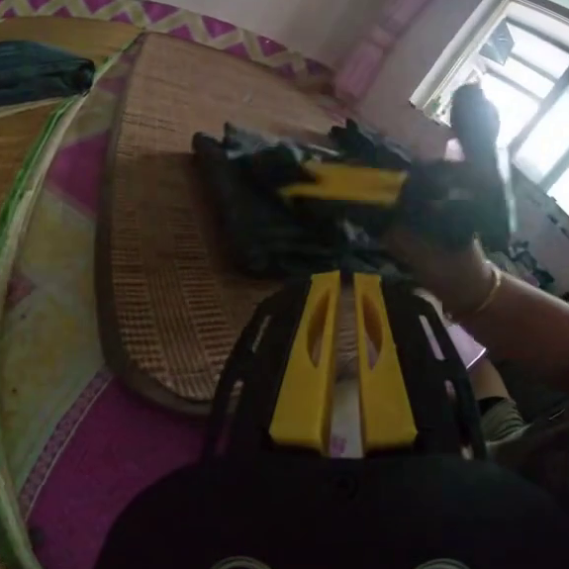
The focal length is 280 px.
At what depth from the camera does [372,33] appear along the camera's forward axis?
1431 mm

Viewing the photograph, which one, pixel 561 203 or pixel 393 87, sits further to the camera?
pixel 393 87

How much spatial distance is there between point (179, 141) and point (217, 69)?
2.752ft

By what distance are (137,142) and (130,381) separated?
359 millimetres

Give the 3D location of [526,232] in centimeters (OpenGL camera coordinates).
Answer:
(132.3, 28.7, -112.4)

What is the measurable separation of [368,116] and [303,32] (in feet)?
2.68

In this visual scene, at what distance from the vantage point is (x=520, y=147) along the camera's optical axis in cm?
110.9

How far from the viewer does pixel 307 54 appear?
166.6cm

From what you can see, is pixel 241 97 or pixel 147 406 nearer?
pixel 147 406

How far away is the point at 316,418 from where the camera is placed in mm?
67

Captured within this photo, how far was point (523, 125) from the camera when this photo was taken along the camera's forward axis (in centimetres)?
105.5

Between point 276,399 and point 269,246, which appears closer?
point 276,399

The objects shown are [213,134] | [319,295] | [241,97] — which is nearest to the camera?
[319,295]

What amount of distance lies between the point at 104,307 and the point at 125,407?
81 mm

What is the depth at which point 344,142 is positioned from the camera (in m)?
0.80

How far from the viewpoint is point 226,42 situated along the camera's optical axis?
56.14 inches

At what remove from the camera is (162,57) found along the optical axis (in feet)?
2.62

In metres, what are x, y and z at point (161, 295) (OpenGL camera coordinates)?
(-0.109, -0.010, -0.240)

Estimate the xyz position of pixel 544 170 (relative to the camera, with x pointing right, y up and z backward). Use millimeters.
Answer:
(1464, 668, -1038)

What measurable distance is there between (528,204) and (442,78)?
1.05 meters

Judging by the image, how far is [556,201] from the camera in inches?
40.19

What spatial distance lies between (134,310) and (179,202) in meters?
0.17

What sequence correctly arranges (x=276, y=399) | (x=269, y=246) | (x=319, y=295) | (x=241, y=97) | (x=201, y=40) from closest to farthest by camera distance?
(x=276, y=399) → (x=319, y=295) → (x=269, y=246) → (x=241, y=97) → (x=201, y=40)
